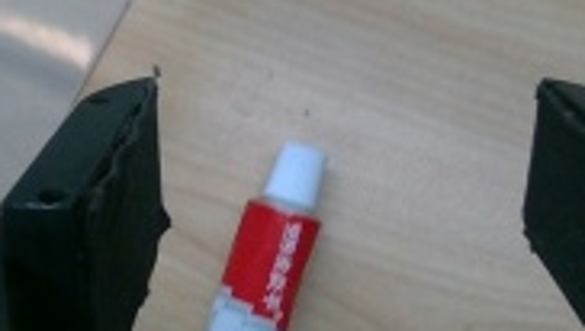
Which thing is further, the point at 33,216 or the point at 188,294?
the point at 188,294

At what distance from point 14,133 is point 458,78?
0.14m

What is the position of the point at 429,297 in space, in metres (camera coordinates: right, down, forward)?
(0.038, 0.037, 0.202)

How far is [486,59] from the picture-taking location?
213 mm

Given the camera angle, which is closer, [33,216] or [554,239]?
[33,216]

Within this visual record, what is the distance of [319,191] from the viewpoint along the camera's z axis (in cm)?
20.0

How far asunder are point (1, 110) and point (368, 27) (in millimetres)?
116

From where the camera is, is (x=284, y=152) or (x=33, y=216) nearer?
(x=33, y=216)

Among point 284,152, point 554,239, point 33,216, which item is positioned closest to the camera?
point 33,216

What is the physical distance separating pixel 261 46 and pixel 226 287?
0.243ft

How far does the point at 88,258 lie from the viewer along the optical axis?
73 millimetres

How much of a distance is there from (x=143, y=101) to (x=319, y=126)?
0.12 meters

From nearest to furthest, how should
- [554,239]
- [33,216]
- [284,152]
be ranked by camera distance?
[33,216], [554,239], [284,152]

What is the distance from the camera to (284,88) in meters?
0.21

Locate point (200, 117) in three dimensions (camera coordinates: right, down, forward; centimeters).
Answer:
(-2.8, -1.5, 21.2)

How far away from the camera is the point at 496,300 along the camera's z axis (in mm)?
202

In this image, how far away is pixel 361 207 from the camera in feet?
0.68

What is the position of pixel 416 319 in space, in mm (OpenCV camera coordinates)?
(35, 42, 201)

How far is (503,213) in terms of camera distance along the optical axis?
0.20 metres

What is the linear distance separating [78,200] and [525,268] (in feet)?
0.53

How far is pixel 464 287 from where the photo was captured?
0.20 meters

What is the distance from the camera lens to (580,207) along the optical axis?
9.1cm

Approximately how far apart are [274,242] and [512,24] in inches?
3.97
